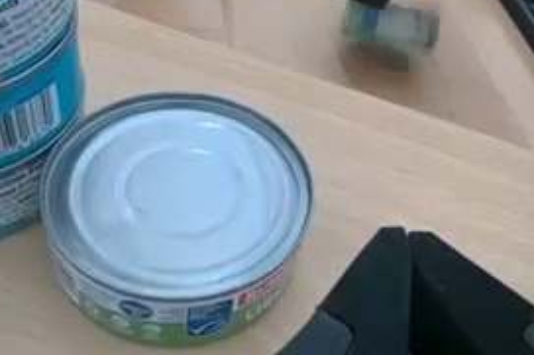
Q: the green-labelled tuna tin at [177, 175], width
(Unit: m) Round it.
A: About 0.08 meters.
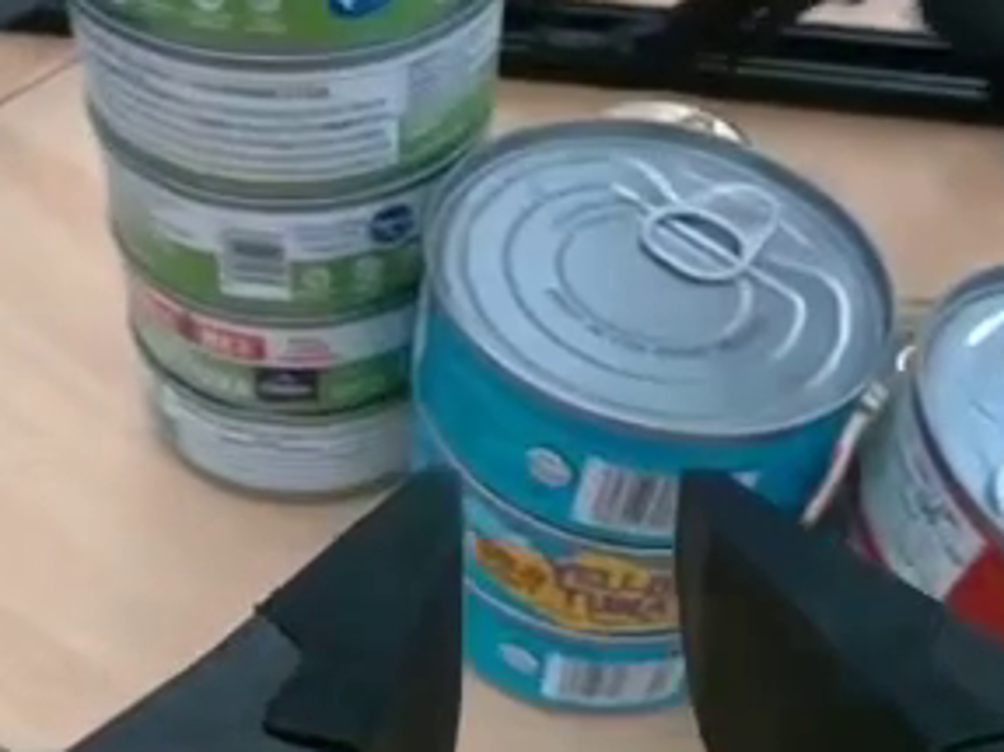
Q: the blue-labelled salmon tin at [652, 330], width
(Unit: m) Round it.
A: About 0.08 meters.
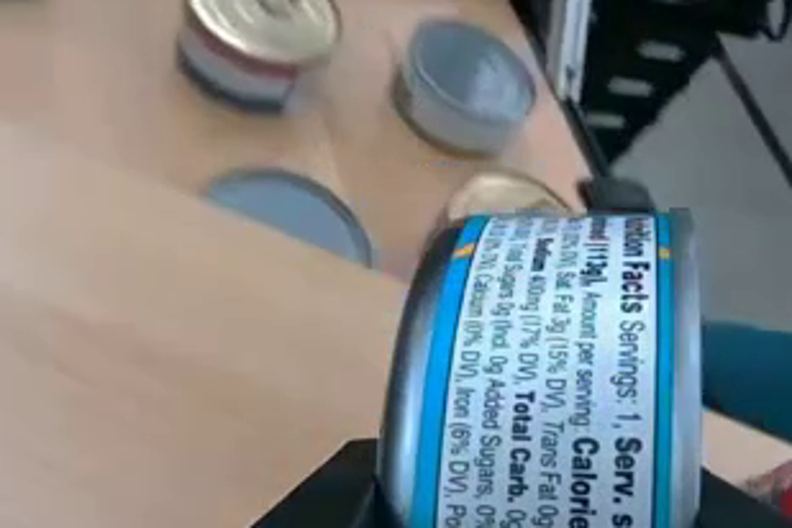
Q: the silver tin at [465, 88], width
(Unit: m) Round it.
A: About 0.08 meters.
